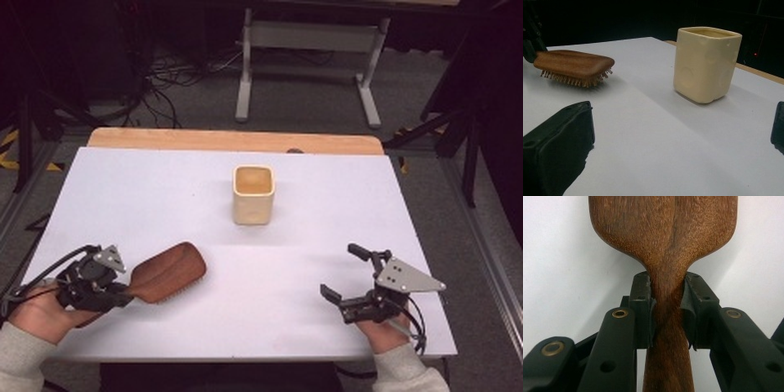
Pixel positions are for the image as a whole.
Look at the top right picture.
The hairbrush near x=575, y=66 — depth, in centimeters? 30.6 cm
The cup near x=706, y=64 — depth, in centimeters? 26.5 cm
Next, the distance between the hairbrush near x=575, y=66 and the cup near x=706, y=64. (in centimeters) 21.5 cm
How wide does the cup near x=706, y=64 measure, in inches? 3.8 in
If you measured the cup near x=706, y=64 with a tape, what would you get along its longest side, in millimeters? 138 mm
